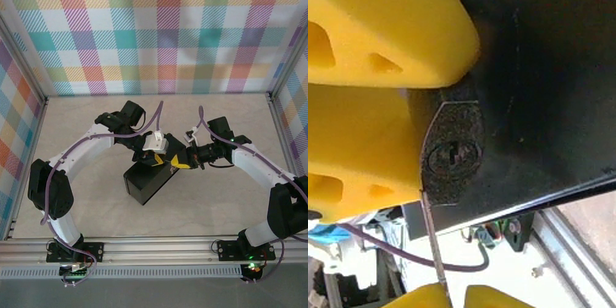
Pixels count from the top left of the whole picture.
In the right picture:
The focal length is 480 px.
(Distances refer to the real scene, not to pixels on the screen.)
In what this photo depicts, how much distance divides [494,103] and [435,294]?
55 mm

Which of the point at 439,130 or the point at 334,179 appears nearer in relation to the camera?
the point at 439,130

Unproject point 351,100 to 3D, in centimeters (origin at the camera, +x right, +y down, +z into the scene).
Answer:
(-2.9, -1.4, 12.7)

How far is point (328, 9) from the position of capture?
80mm

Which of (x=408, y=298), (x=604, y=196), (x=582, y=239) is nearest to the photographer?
(x=408, y=298)

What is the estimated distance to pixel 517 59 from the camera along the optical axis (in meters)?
0.109

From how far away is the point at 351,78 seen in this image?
3.59 inches

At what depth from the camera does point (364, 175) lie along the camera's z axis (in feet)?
0.371

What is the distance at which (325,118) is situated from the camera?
0.399 feet

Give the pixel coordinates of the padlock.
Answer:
(454,153)

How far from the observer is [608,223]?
370mm

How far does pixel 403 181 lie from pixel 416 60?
35 mm

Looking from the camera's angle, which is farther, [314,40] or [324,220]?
[324,220]

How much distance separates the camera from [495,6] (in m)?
0.113

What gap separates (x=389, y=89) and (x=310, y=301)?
3.952 meters

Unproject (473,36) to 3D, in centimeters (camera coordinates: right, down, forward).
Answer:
(0.2, -2.4, 9.7)

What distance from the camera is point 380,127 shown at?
0.121 meters
